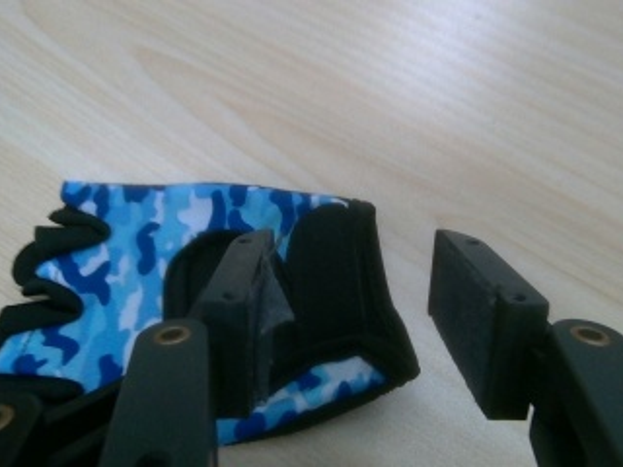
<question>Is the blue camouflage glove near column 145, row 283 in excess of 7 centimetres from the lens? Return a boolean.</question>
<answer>True</answer>
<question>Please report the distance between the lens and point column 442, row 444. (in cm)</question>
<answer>Close to 13.3 centimetres.</answer>
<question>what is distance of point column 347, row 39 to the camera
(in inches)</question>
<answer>Looks like 7.9 inches.</answer>
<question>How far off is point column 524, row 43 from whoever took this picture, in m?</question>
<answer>Roughly 0.208 metres from the viewpoint.</answer>
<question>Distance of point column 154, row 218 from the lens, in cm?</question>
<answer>Somewhere near 14.4 centimetres.</answer>
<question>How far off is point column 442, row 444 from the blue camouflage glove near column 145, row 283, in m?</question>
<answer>Roughly 0.107 metres.</answer>
